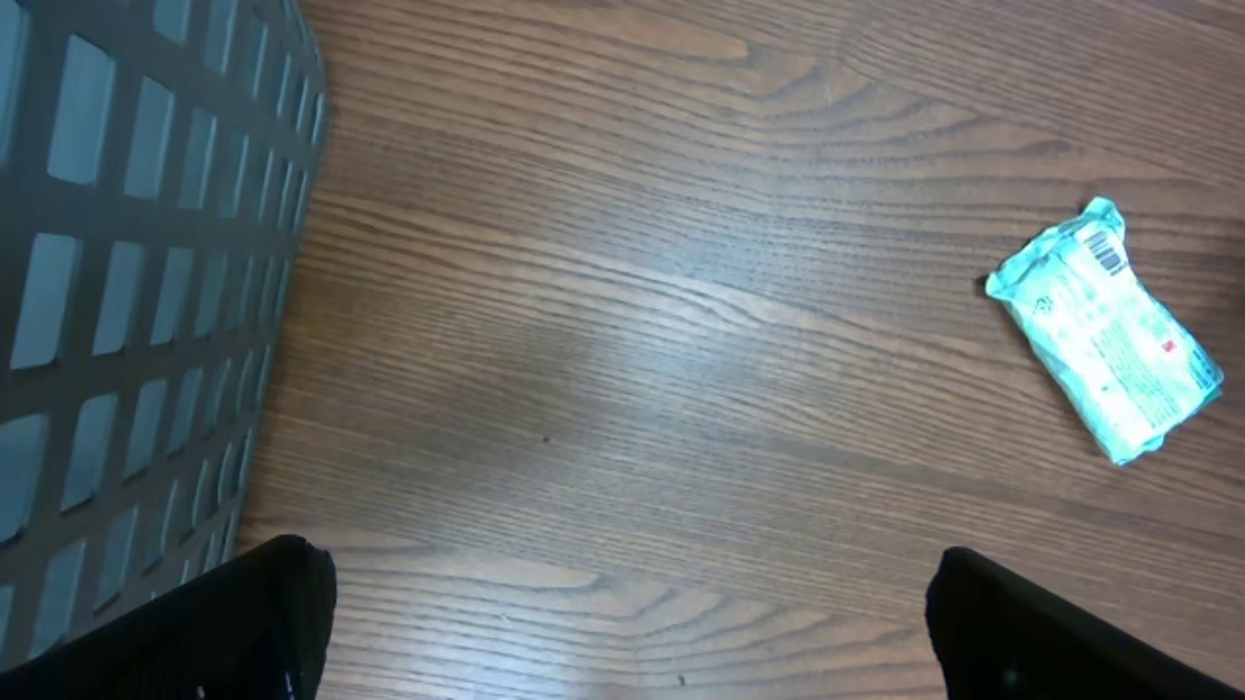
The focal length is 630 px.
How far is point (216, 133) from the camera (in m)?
0.174
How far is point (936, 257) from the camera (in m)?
0.339
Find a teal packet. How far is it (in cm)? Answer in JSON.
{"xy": [1131, 366], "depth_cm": 33.3}
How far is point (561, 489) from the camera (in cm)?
32.8
